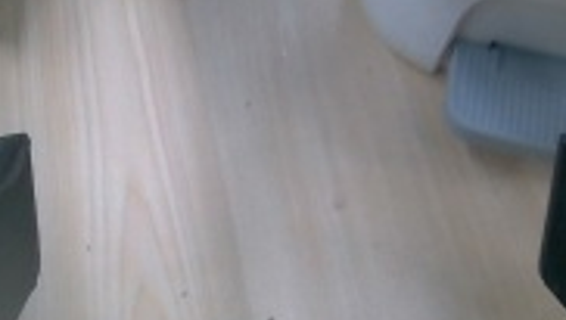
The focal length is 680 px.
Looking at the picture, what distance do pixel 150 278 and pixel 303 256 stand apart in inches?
2.29

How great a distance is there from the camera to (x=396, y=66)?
29.1 cm

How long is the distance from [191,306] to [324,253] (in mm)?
54

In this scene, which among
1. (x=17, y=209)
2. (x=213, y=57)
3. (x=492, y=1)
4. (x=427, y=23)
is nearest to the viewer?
(x=17, y=209)

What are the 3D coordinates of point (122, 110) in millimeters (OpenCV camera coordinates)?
(-68, -21, 280)

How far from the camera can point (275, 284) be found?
0.254 metres

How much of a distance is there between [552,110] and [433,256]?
68 millimetres

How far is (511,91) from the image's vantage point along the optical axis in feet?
0.834

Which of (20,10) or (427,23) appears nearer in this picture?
(427,23)

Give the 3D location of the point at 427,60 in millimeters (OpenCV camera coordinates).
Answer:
(58, -40, 277)

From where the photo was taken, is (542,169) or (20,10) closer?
(542,169)

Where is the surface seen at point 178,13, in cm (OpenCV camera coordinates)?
(-4.7, -6.6, 29.9)

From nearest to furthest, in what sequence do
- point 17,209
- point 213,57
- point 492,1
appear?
point 17,209 < point 492,1 < point 213,57

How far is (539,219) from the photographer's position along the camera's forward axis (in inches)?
10.51

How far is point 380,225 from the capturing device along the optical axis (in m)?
0.264

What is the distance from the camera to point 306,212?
0.265 m

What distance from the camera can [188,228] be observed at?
26.1 centimetres

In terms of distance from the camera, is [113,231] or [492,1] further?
[113,231]

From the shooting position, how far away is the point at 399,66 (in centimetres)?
29.1

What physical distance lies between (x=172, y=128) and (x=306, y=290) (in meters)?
0.085

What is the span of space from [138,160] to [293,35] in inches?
3.43

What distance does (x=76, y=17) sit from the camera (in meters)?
0.297

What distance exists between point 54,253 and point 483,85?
0.174 meters
